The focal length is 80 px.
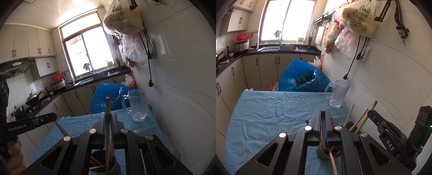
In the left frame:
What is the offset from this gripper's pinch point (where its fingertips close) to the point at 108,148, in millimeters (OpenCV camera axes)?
(1, 50, -19)

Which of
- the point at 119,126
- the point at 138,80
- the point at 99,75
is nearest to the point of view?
the point at 119,126

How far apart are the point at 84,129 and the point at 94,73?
4.638 ft

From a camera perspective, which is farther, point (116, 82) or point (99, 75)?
point (99, 75)

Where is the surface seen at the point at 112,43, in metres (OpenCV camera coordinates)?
(0.137, -1.112, 1.626)

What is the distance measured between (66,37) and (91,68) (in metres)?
1.214

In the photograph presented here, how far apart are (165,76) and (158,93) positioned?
161mm

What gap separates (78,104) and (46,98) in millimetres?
709

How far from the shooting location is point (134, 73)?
1.107 metres

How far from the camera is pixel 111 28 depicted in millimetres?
384

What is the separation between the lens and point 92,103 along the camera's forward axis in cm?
75.3

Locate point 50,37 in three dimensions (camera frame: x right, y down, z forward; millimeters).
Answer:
(-1514, -1520, 1483)

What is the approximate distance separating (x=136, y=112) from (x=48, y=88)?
2154 mm

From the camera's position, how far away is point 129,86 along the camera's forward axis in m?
1.158

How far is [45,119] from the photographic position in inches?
4.59

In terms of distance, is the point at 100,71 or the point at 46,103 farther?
the point at 100,71

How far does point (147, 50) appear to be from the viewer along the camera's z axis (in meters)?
0.437

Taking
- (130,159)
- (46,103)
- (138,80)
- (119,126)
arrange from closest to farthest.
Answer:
(130,159) → (119,126) → (138,80) → (46,103)

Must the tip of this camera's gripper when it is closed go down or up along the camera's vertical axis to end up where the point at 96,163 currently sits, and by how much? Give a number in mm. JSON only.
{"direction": "down", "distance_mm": 167}

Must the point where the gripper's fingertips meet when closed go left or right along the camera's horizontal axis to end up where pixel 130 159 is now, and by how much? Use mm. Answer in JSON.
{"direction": "right", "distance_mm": 17}

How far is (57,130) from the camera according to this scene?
1.560 feet

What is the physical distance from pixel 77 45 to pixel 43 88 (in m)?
1.375

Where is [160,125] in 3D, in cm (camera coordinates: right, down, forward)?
(42.4, 25.6, 51.7)

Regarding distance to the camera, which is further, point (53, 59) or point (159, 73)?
point (53, 59)

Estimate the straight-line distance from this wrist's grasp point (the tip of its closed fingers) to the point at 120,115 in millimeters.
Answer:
375

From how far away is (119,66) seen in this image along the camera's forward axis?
5.706 feet

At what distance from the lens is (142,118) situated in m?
0.385
